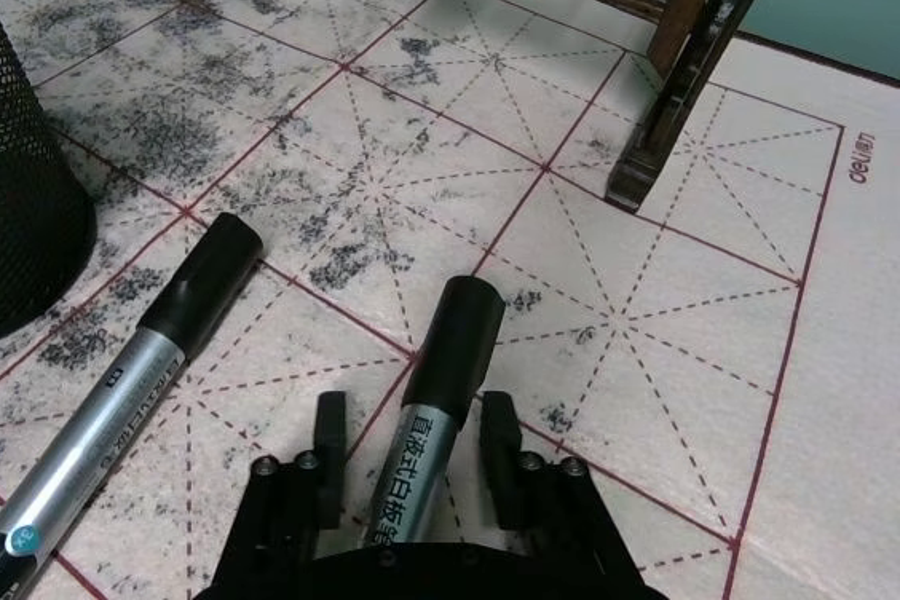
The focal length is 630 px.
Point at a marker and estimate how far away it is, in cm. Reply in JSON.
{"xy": [177, 324], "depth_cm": 18.5}
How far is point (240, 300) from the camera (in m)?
0.207
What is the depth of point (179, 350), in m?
0.183
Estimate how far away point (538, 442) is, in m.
0.183
